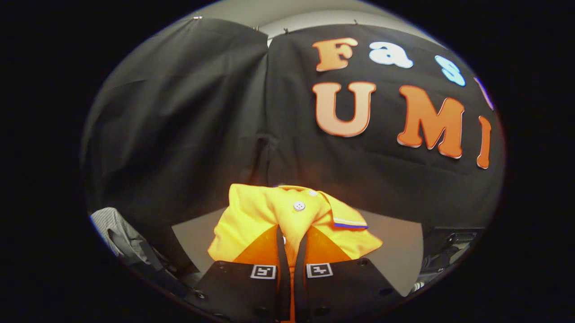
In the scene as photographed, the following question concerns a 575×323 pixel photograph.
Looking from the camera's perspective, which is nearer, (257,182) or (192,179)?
(192,179)

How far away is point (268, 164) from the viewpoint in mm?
973

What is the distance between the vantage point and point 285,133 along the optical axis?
0.896m

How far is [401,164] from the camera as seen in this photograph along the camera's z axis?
0.547 metres

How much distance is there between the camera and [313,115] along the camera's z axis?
77.4 centimetres

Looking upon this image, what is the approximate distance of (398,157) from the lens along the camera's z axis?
1.809 ft

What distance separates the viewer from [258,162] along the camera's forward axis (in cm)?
92.6

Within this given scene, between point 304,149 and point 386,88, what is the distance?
61.5cm

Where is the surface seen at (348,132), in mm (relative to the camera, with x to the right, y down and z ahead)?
(290, -204, 681)

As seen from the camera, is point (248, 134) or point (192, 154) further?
point (248, 134)

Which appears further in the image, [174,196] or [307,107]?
[307,107]

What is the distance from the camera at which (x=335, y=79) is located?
0.641m

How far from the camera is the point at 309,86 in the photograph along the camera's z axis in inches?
29.27

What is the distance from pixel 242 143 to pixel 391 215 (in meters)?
0.955

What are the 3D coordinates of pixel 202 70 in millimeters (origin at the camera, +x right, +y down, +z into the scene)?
(-461, -581, 492)

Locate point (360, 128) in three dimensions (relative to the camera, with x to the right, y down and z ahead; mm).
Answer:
(344, -221, 638)

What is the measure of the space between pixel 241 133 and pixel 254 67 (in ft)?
1.724

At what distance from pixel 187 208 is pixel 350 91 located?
44.15 inches

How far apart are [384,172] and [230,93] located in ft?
3.067

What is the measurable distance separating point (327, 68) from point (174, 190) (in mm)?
1131

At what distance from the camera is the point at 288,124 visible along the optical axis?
0.878 m
